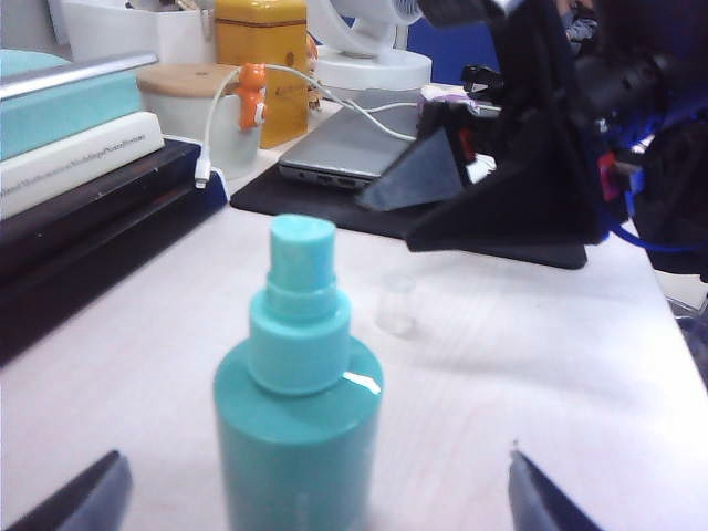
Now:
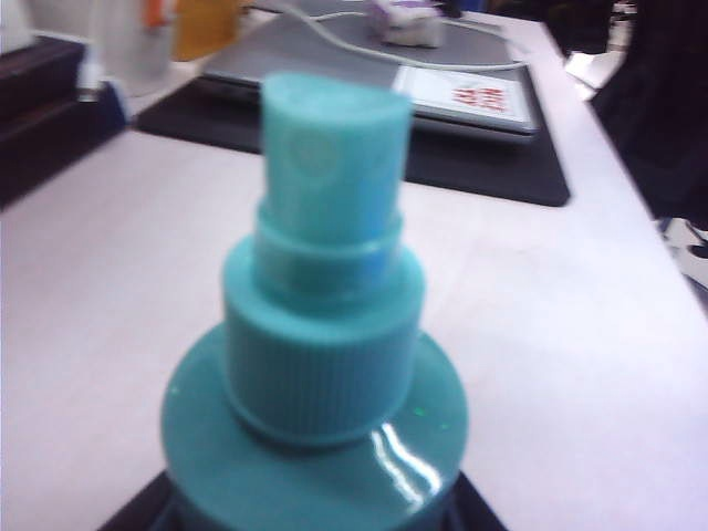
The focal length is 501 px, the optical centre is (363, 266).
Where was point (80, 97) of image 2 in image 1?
[197, 185]
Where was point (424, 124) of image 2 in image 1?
hidden
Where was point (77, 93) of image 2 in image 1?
[196, 181]
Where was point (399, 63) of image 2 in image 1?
hidden
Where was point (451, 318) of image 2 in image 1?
[472, 355]
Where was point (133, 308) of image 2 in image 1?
[235, 339]
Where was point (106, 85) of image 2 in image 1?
[214, 175]
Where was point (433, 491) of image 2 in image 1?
moved
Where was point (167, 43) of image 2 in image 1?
[257, 139]
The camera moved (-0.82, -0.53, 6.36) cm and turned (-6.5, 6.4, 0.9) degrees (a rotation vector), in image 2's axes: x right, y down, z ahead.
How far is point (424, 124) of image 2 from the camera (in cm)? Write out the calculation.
Same point in image 1: hidden, so can't triangulate
Depth ≈ 32.2 cm
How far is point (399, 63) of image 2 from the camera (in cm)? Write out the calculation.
Same point in image 1: hidden, so can't triangulate
Depth ≈ 38.6 cm
